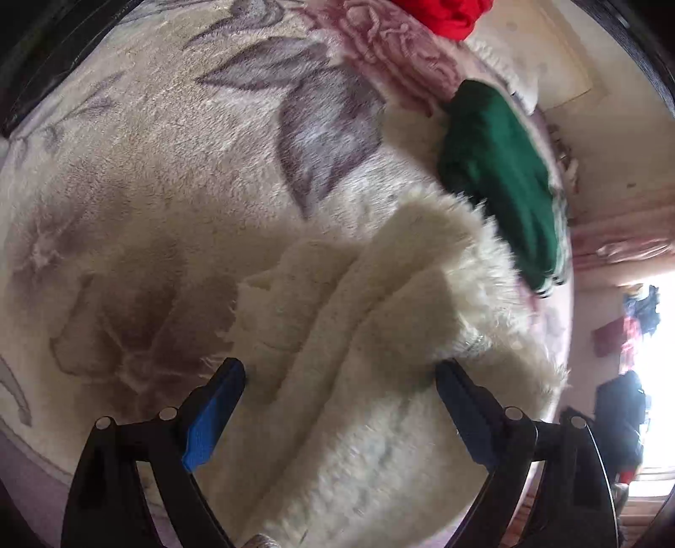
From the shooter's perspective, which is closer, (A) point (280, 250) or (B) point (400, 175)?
(A) point (280, 250)

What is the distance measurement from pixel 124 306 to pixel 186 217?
74 mm

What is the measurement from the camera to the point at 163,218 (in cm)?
14.5

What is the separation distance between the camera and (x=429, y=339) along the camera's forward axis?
0.342ft

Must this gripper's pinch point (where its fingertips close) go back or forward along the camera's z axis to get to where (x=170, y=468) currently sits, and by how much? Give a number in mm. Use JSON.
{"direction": "back", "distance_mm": 86}

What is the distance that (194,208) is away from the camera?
15.7 centimetres

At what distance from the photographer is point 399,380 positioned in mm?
109

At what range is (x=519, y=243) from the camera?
25.1cm

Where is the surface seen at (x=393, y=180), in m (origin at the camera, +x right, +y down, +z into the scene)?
(0.060, -0.109, 0.247)

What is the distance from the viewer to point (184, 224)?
0.499 ft

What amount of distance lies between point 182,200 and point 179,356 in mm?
106

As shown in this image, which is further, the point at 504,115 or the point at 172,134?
the point at 504,115

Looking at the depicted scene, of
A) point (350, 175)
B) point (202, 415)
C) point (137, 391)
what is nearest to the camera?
point (202, 415)

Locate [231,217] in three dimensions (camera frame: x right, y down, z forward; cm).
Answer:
(-7.4, -4.9, 16.9)

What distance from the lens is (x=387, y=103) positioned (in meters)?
0.268

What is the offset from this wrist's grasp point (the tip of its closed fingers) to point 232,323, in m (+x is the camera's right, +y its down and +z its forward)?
(-0.067, -0.011, 0.030)

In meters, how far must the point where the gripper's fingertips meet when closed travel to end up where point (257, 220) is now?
0.111

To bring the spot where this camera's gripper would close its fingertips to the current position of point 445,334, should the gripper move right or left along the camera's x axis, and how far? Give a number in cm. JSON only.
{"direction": "right", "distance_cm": 4.7}

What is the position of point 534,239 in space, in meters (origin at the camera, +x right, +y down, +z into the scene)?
(0.259, -0.062, 0.262)

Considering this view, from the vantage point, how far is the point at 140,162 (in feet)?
0.445

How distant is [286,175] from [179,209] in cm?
8.8

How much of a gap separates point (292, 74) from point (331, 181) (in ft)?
0.469

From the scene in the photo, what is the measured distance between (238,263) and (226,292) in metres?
0.021

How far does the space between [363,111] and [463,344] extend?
0.267 metres

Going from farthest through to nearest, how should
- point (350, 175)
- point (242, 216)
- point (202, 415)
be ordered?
1. point (350, 175)
2. point (242, 216)
3. point (202, 415)

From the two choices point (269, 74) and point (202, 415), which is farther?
point (269, 74)

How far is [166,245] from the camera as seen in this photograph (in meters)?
0.145
